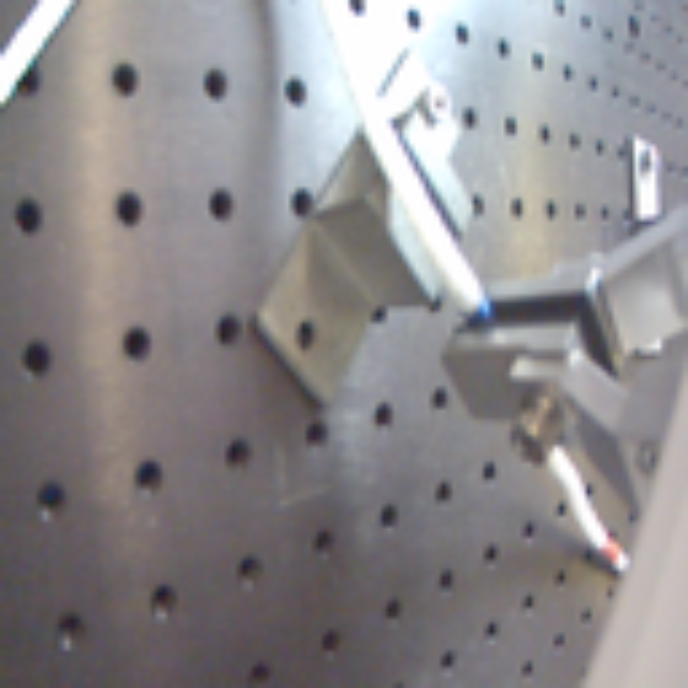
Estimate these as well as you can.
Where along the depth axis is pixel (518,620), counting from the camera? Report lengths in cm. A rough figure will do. 22
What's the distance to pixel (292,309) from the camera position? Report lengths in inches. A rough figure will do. 6
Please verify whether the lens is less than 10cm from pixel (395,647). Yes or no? no
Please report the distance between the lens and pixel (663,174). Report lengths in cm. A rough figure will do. 30
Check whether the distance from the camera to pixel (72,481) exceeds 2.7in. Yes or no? yes
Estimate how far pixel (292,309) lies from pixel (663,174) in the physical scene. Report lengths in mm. 268
